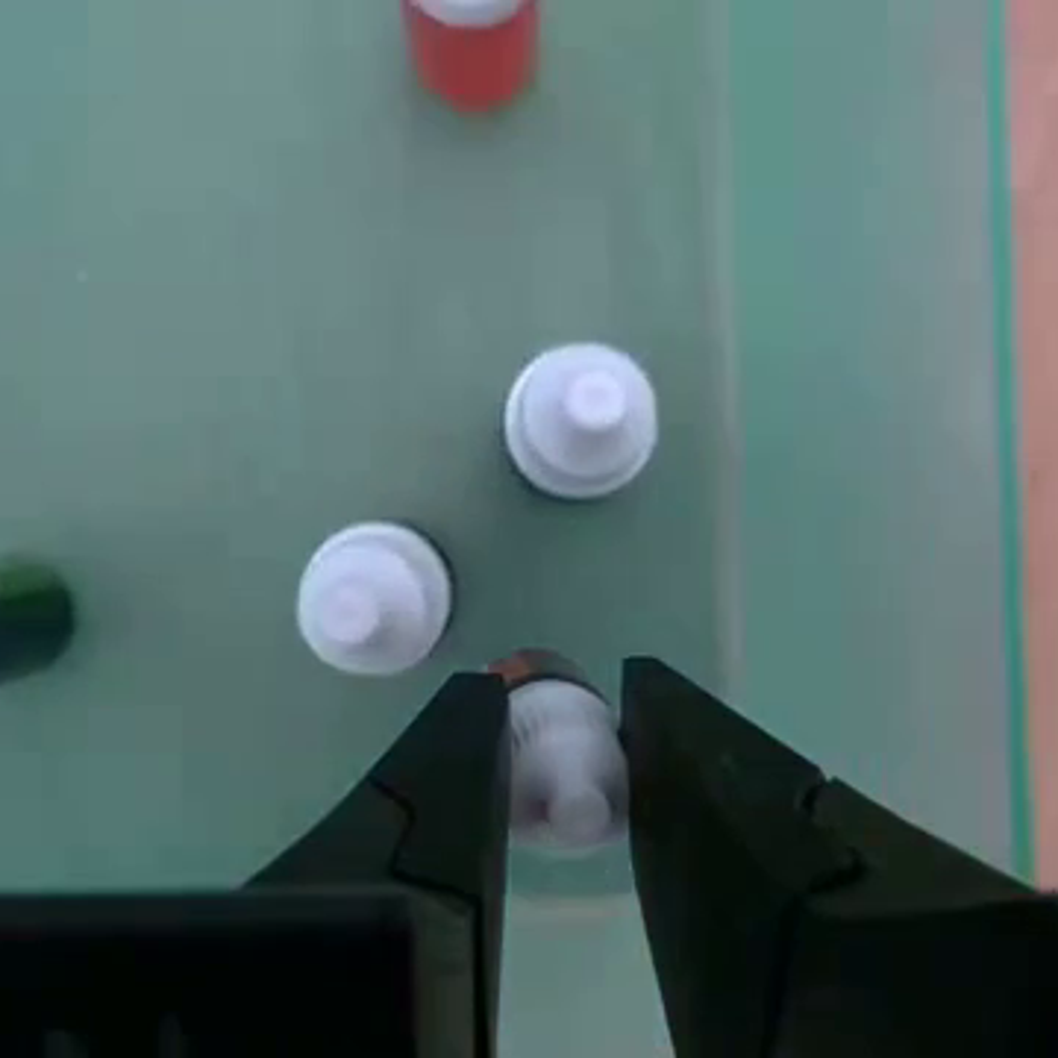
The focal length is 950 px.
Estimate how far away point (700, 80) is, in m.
0.14
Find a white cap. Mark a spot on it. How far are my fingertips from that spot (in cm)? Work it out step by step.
Where the fingertips would meet: pixel (561, 698), depth ≈ 10.9 cm
White cap: pixel (577, 409), depth ≈ 10.2 cm
Forward = object depth - fingertip depth = 10.2 - 10.9 = -0.7 cm
Right of the fingertips ≈ 0.1 cm
Down from the fingertips ≈ -3.2 cm
Straight-line distance = sqrt(forward^2 + right^2 + down^2) = sqrt((-0.7)^2 + 0.1^2 + (-3.2)^2) = 3.3 cm
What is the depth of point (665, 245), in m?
0.14
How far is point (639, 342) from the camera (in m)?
0.14
